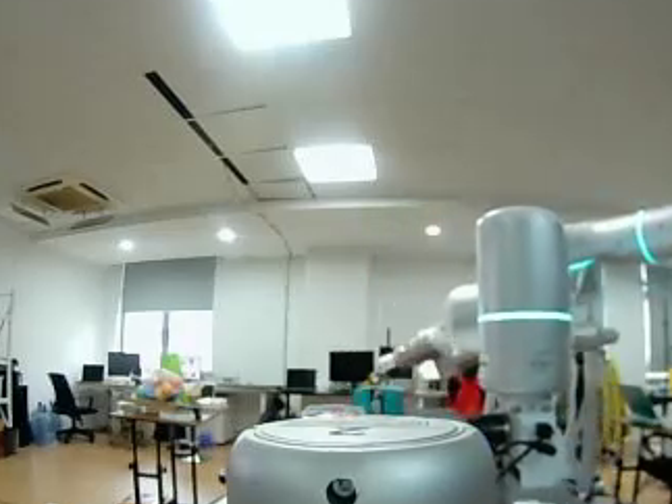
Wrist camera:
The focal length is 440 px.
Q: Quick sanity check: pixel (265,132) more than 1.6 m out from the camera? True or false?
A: True
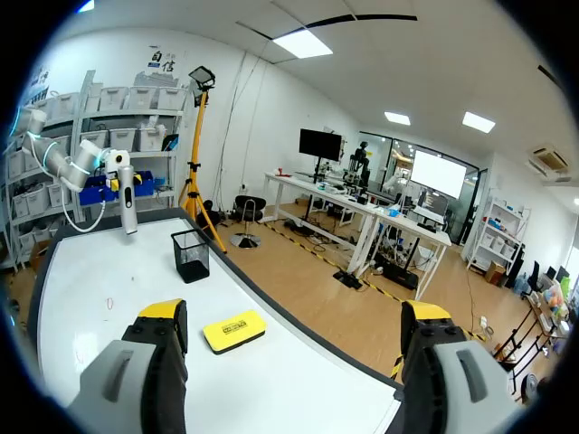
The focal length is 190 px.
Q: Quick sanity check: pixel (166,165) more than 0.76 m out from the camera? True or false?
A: True
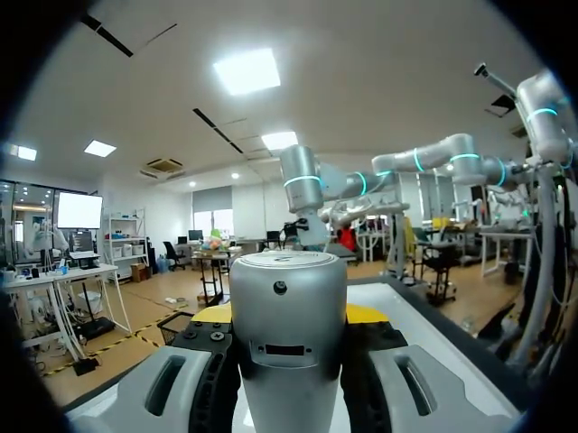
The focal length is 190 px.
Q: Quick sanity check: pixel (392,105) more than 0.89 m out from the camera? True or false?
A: True
